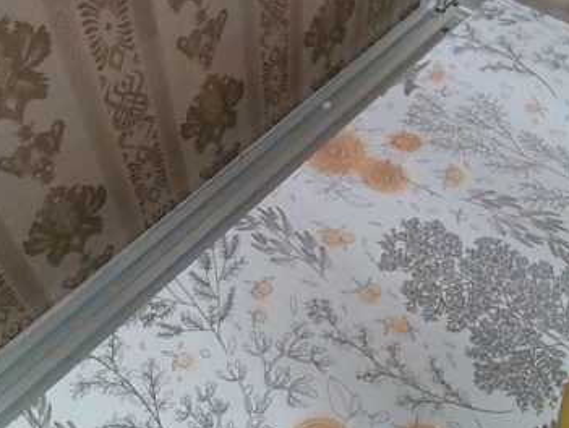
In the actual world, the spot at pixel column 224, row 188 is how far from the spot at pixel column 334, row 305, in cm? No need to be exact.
13
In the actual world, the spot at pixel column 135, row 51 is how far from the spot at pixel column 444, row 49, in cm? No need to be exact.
29
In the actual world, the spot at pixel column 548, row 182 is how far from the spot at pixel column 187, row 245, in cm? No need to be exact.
26
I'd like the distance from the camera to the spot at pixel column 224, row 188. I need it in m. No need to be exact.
0.48
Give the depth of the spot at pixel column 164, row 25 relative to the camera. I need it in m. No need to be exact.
0.39
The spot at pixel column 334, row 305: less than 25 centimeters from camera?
no
